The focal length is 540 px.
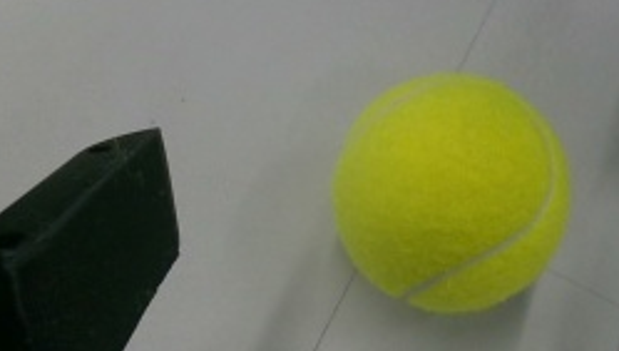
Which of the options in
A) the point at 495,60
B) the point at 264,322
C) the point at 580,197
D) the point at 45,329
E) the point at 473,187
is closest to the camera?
the point at 45,329

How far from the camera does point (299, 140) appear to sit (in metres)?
0.198

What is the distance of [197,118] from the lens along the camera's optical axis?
7.85 inches

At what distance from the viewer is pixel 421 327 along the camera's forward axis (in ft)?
0.562

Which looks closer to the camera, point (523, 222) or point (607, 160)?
point (523, 222)

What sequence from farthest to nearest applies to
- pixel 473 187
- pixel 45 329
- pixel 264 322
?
pixel 264 322 → pixel 473 187 → pixel 45 329

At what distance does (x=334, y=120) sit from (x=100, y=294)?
0.134 meters

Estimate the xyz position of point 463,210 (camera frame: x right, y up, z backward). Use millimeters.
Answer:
(37, -8, -124)

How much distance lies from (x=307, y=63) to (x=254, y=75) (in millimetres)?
21

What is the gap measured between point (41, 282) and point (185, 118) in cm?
13.6

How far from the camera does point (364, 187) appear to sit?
0.135 m

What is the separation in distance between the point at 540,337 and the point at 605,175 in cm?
7.1

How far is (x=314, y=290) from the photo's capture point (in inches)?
6.91

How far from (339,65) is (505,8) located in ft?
0.265

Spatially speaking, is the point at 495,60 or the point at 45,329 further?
the point at 495,60

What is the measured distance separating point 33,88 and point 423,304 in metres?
0.153

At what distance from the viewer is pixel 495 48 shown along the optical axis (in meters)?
0.219

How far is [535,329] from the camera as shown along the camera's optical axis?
0.172 meters

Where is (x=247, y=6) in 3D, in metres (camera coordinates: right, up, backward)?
(-0.023, 0.066, -0.221)

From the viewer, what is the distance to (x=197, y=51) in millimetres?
211

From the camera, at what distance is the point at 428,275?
0.430ft

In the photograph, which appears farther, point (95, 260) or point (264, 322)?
point (264, 322)

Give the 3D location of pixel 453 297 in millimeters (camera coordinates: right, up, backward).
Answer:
(37, -32, -135)
